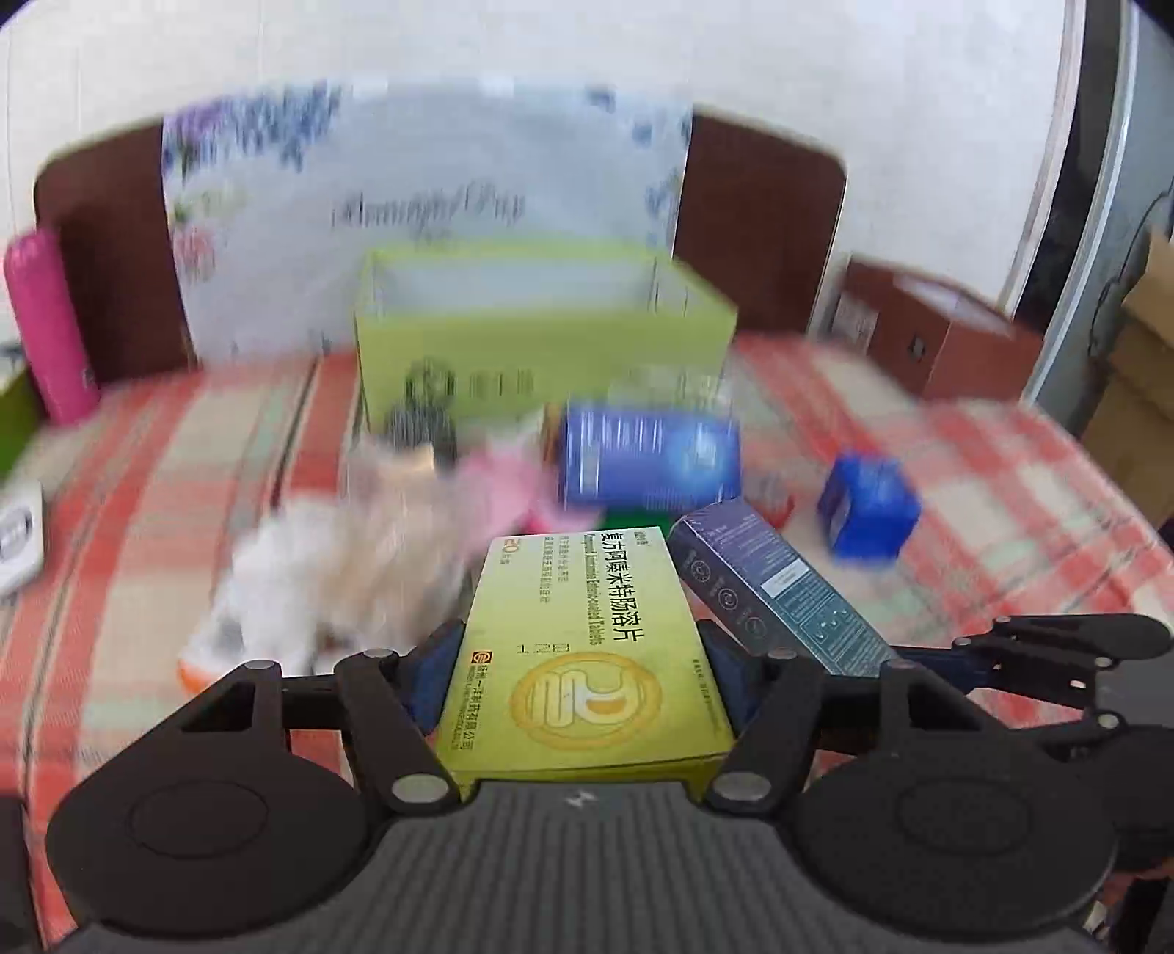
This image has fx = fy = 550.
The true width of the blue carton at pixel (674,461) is 0.058 meters.
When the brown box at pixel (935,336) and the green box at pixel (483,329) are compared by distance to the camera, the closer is the green box.
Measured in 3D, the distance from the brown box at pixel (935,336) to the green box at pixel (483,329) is 0.478 meters.
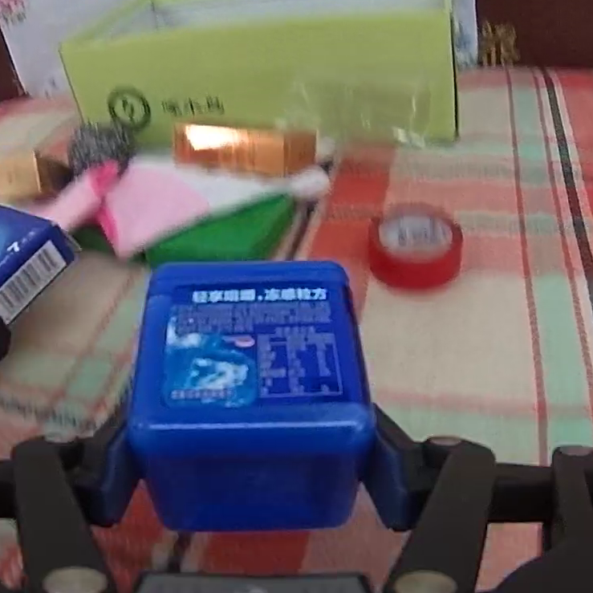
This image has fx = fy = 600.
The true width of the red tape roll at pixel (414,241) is 0.044 meters.
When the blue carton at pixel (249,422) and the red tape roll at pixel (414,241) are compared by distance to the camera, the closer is the blue carton.
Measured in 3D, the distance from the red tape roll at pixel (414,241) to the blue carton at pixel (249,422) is 0.190 meters.
